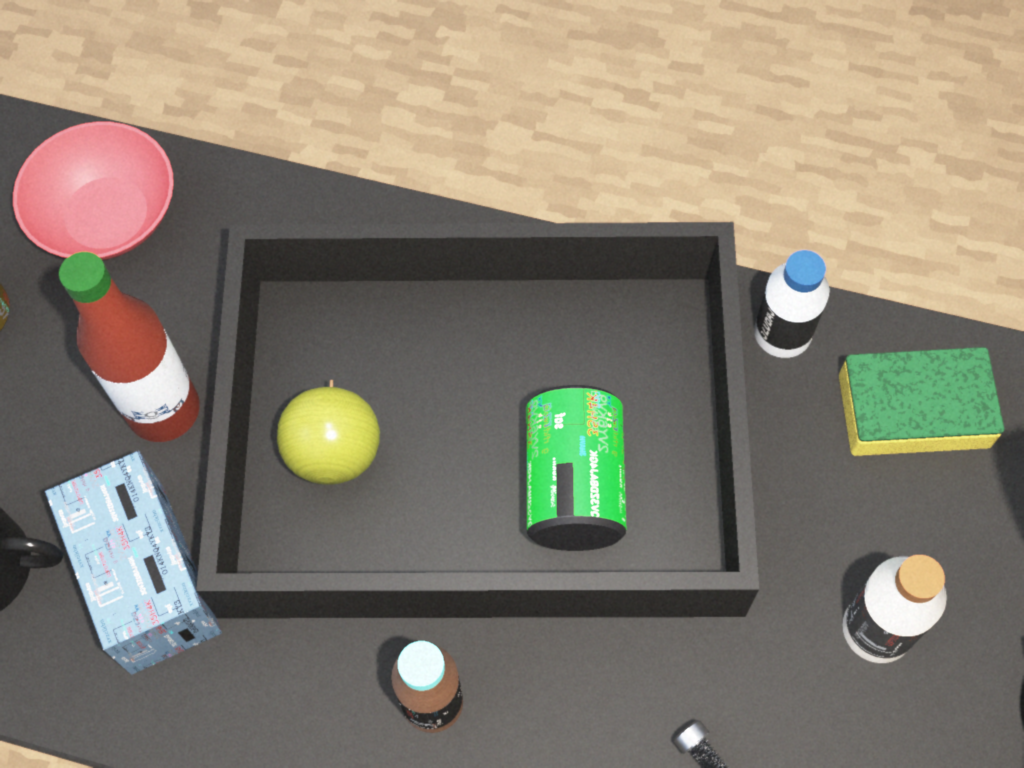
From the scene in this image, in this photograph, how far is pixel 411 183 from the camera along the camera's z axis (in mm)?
1987

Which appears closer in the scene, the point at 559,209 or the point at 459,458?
the point at 459,458

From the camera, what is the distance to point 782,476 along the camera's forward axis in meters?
1.149

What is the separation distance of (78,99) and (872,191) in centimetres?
110.7

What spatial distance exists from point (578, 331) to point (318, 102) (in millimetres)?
970

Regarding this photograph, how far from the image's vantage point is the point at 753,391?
1.179 meters

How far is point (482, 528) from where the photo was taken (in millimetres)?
1132

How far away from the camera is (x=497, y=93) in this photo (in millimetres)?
2045

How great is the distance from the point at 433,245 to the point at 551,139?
2.902 ft

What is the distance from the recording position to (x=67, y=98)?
205.2 centimetres

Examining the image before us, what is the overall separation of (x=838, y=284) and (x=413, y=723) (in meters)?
1.062

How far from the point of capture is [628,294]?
1213 mm

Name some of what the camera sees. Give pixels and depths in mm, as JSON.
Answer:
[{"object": "bottle", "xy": [792, 305], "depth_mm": 1117}]

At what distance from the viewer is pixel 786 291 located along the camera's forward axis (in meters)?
1.113

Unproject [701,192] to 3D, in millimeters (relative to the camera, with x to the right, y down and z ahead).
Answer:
(256, -259, 1975)

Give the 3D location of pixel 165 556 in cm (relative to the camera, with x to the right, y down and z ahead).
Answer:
(-24.8, 12.4, 104.7)

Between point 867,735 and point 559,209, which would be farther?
point 559,209
